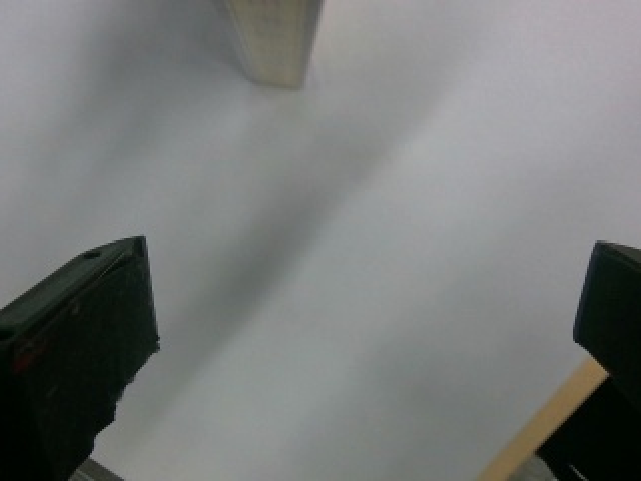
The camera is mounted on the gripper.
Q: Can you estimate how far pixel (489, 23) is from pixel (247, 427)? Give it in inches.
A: 8.6 in
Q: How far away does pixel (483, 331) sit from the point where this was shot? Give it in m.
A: 0.212 m
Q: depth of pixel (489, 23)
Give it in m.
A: 0.186 m
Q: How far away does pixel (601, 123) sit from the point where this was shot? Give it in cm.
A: 19.6 cm
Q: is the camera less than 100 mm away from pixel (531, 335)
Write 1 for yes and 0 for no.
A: 0
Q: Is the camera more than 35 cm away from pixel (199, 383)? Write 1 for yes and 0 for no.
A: 0
